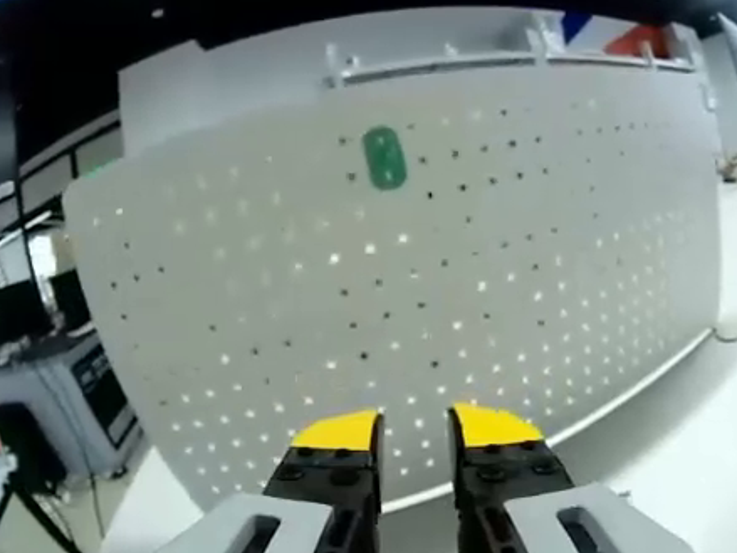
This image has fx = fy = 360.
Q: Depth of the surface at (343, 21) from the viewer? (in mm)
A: about 2386 mm
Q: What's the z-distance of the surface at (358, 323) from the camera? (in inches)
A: about 10.3 in
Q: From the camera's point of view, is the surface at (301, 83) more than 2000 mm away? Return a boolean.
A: true
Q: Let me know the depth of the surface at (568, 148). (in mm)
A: about 256 mm
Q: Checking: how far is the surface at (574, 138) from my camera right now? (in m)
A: about 0.254 m
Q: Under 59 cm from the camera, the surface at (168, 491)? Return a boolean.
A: true
